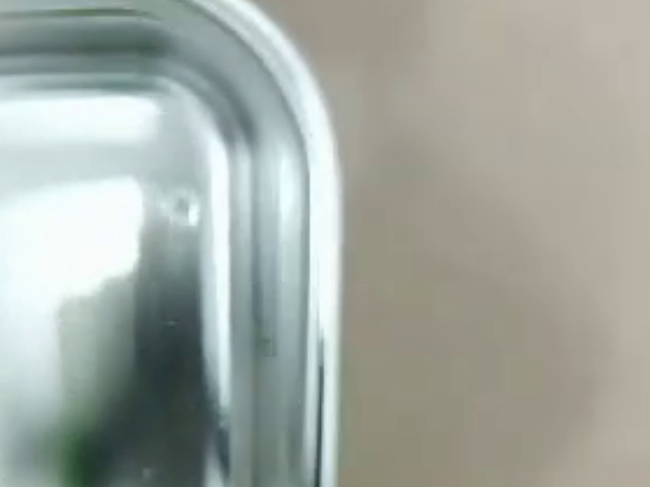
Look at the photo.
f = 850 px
the surface at 154,476 observed depth (millimetres) = 158
the surface at 168,245 observed depth (millimetres) = 153
the surface at 376,369 observed depth (millimetres) = 163
the surface at 471,140 observed depth (millimetres) = 163
the surface at 513,227 observed depth (millimetres) = 165
the surface at 45,124 observed depth (millimetres) = 147
the surface at 61,322 observed depth (millimetres) = 152
